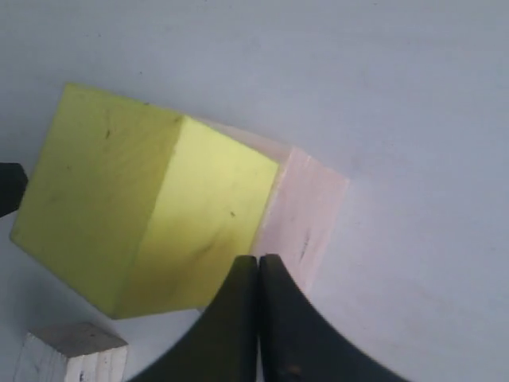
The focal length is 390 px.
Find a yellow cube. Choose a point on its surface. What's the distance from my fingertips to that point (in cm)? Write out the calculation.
Where the fingertips would meet: pixel (258, 285), depth ≈ 12.0 cm
Yellow cube: pixel (144, 202), depth ≈ 11.6 cm
Forward = object depth - fingertip depth = 11.6 - 12.0 = -0.4 cm
Right of the fingertips ≈ -3.4 cm
Down from the fingertips ≈ -2.6 cm
Straight-line distance = √(forward² + right² + down²) = √((-0.4)² + (-3.4)² + (-2.6)²) = 4.3 cm
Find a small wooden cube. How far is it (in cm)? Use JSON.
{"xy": [71, 353], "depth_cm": 25.0}
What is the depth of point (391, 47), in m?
0.227
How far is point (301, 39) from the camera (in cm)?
25.9
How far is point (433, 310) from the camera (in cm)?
19.3
